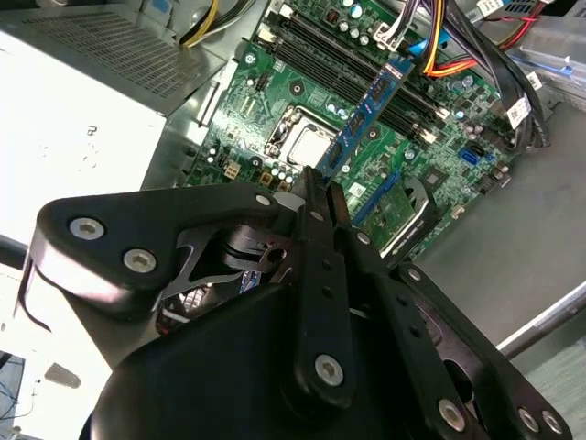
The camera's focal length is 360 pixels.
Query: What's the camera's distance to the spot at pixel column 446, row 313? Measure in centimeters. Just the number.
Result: 10.9
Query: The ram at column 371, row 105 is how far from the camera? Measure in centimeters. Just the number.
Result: 15.4
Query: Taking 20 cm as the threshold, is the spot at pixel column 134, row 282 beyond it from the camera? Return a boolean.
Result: false
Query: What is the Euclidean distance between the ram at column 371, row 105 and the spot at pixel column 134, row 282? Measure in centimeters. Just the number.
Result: 12.3
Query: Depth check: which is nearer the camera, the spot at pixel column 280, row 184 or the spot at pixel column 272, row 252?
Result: spot at pixel column 272, row 252
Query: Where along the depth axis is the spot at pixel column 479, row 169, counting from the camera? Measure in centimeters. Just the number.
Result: 32.5
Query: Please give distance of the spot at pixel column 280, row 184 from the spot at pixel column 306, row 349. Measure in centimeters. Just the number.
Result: 27.4
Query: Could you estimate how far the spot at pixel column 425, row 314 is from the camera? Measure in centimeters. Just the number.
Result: 11.0
